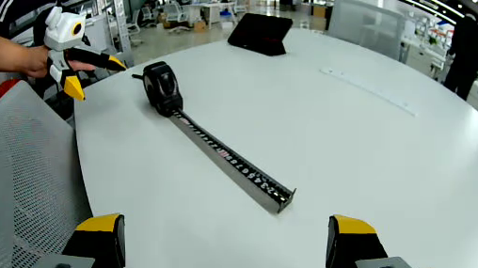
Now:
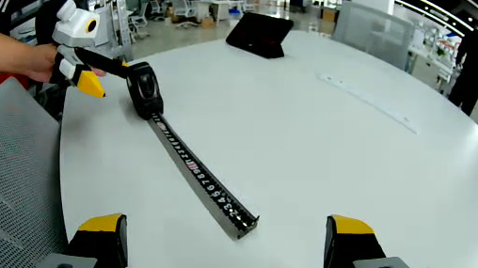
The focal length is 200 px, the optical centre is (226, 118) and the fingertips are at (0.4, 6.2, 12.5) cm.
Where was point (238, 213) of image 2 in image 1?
[275, 190]
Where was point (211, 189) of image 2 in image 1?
[245, 172]
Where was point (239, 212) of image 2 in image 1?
[276, 189]
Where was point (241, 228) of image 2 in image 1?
[280, 202]
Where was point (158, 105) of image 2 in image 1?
[177, 102]
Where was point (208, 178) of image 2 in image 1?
[241, 162]
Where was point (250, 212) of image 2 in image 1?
[287, 187]
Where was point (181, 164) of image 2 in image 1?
[212, 153]
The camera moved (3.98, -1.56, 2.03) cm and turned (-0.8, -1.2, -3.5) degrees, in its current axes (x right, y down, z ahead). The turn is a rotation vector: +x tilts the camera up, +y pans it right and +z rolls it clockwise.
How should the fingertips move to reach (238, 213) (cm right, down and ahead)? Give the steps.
In image 1: (275, 190)
Lens distortion: small
With the camera's turn undone = (275, 190) rotated by (0.8, 1.2, 3.5) degrees = (275, 190)
Shift in x = 275 - 238 = 37 px
Pixels from centre = 275 - 226 = 49 px
Depth = (focal length × move right - pixels from centre × move ahead) / shift = (200 × 3.98 - 49 × 2.03) / 37 = (796 - 99.47) / 37 = 696.53 / 37 = 18.8 cm
Right of the camera ≈ 1.2 cm
Down from the camera ≈ 9.7 cm
Offset = (right, down, depth) - fingertips = (1.2, 9.7, 18.8) - (0.4, 6.2, 12.5) = (0.8, 3.5, 6.3) cm
Between the fingers? no
